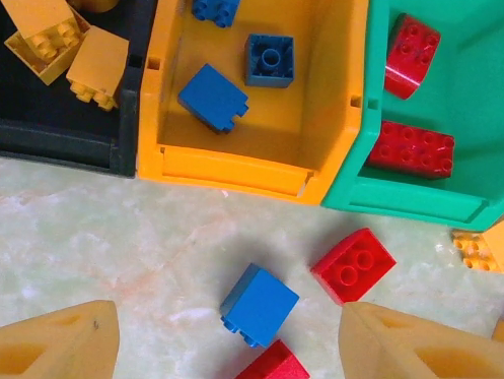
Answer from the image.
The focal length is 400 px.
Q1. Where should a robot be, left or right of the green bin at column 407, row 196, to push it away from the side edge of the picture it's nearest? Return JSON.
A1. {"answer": "right"}

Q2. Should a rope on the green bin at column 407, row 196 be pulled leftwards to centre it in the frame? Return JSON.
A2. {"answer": "yes"}

